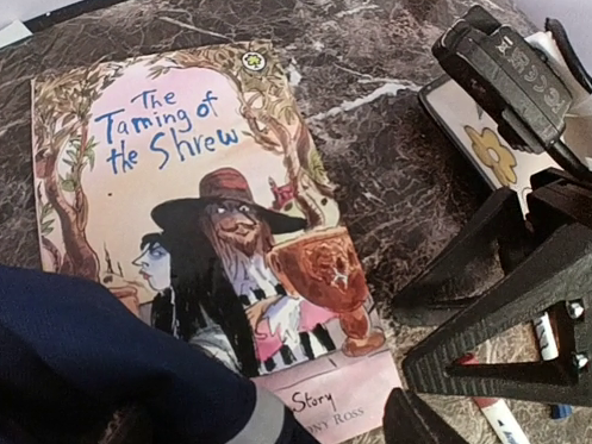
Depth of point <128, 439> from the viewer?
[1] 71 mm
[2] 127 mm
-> [1] 71 mm
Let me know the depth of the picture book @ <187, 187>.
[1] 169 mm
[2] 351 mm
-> [1] 169 mm
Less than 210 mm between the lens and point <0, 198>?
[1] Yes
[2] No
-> [1] Yes
